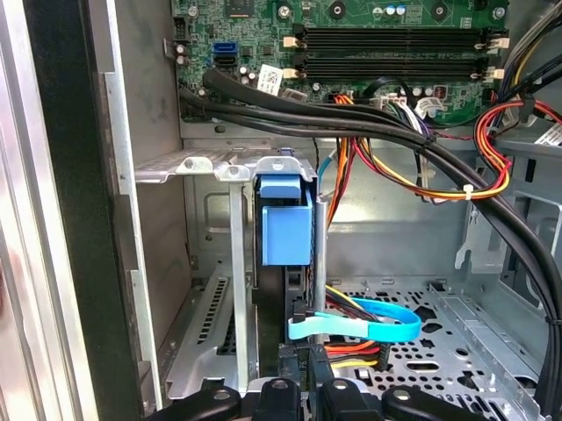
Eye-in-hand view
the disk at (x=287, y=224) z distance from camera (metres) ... 0.15
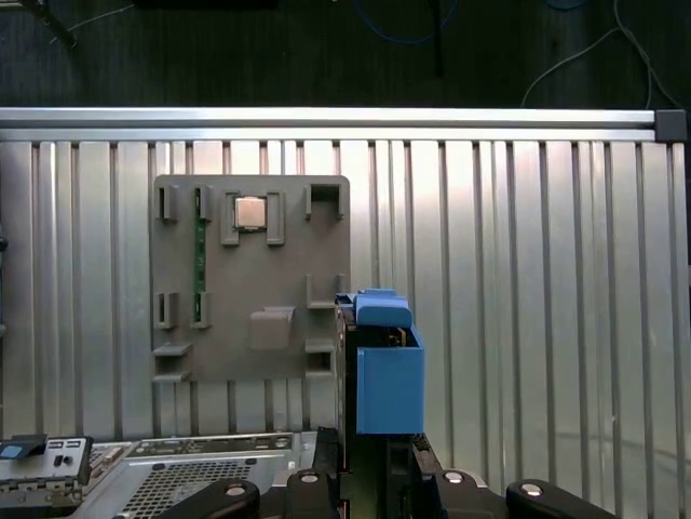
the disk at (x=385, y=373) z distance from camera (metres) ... 0.12
